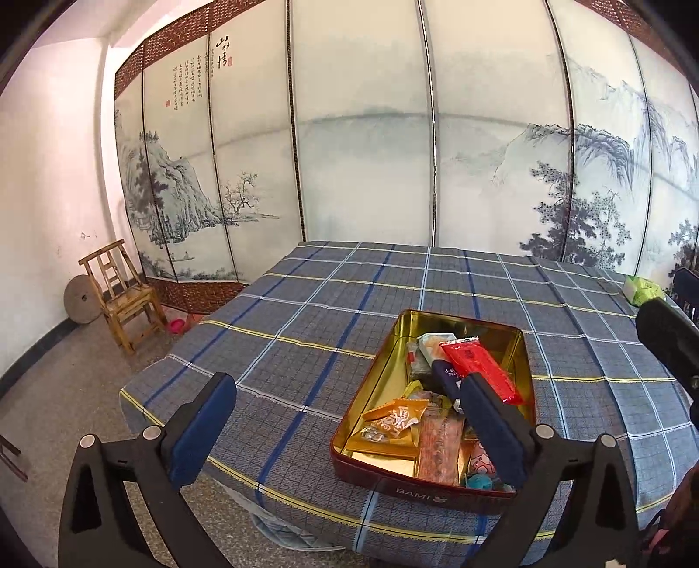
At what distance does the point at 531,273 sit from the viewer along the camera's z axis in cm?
56.8

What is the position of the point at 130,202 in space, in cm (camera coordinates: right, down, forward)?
(-147.2, -64.2, 129.3)

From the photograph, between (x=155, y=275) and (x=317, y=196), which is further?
(x=155, y=275)

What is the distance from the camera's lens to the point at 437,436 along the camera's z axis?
0.216 meters

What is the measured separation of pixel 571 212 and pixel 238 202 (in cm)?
136.3

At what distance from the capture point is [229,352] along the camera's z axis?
0.380m

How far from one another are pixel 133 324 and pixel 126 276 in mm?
394

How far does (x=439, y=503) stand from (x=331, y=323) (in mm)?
317

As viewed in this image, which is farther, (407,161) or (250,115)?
(250,115)

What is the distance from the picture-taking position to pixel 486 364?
10.21 inches

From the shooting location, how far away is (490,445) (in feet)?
0.243

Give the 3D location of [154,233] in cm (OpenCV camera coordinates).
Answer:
(-122.7, -40.2, 135.2)

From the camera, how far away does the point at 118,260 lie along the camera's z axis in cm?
150.7

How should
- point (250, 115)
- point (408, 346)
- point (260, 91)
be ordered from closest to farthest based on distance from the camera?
point (408, 346) < point (260, 91) < point (250, 115)

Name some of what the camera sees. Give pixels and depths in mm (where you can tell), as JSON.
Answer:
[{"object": "green packet", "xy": [642, 290]}, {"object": "red packet", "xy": [480, 367]}, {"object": "round stone", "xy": [81, 299]}, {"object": "wooden chair", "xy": [122, 297], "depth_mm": 1380}, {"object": "table", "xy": [305, 306], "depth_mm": 495}, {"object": "painted folding screen", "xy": [362, 130], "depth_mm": 781}]

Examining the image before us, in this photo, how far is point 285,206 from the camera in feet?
3.333

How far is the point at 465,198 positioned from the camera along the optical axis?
0.786m

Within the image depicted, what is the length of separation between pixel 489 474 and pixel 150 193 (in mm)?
1823
